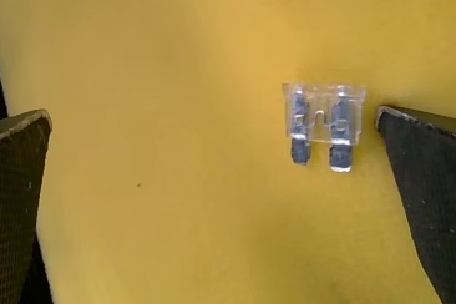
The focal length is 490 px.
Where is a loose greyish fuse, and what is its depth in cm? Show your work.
Position in the image: (322, 122)
Edges: (286, 126), (361, 129)
Size in pixels = √((361 - 286)² + (129 - 126)²) = 75 px
Physical size ≈ 1.6 cm
Distance = focal length × physical size / size in pixels = 490 × 1.6 / 75 = 10.5 cm
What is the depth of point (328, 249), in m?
0.105
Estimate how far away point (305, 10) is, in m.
0.114
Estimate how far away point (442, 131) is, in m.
0.077
